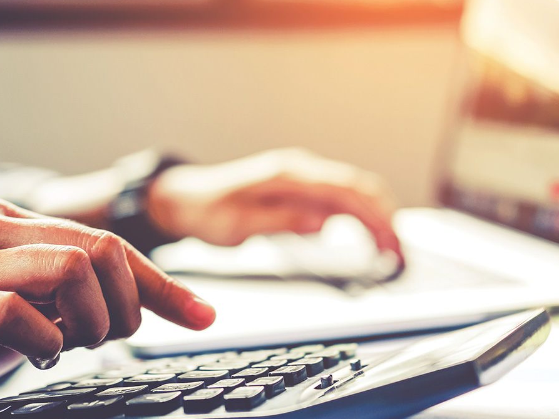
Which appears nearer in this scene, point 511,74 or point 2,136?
point 511,74

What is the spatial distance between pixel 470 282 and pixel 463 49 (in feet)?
1.63

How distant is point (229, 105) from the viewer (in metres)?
1.31

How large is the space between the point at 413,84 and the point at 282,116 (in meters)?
0.27

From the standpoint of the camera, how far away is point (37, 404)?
0.34 m

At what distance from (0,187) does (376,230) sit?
0.48m

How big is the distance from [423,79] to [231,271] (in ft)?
2.51

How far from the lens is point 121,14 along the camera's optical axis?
4.21 ft

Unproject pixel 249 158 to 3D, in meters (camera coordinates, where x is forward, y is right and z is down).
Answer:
(1.33, -0.06, -0.10)

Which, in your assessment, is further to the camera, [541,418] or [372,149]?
[372,149]

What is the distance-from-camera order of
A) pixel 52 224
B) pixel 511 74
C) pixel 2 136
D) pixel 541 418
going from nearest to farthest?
1. pixel 541 418
2. pixel 52 224
3. pixel 511 74
4. pixel 2 136

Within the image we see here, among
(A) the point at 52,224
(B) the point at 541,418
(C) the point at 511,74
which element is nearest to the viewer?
(B) the point at 541,418

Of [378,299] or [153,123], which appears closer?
[378,299]

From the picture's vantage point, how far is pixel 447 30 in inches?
52.3

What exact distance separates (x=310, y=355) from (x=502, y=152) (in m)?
0.54

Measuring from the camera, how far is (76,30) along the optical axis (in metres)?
1.28

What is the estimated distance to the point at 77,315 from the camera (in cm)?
36

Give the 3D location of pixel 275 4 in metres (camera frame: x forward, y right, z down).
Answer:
(1.29, -0.01, -0.39)

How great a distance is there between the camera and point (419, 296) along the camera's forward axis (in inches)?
22.0

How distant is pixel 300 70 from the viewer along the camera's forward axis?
1.31 metres

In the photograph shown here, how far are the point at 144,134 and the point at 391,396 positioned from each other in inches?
42.8

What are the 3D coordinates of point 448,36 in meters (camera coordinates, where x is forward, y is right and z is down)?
(1.33, 0.33, -0.34)

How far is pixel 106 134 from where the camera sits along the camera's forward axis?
130 cm
